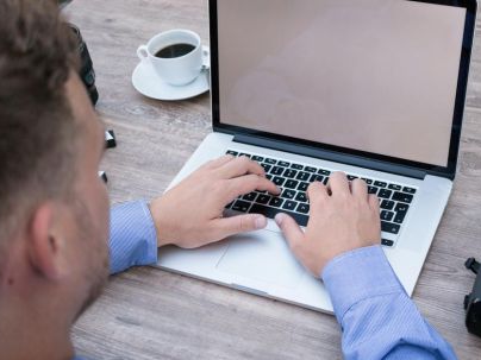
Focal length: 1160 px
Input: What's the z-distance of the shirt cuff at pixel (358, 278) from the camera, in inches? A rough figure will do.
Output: ~55 in
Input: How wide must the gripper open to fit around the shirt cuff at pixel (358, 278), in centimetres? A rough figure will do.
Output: ~8 cm
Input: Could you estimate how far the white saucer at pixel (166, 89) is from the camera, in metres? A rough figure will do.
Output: ~1.76 m
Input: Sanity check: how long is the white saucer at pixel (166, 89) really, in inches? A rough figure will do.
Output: ~4 in
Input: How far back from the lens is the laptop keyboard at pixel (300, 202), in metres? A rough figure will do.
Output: ~1.54 m
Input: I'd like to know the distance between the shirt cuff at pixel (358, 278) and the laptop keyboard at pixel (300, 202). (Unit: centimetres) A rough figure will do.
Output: ~18 cm
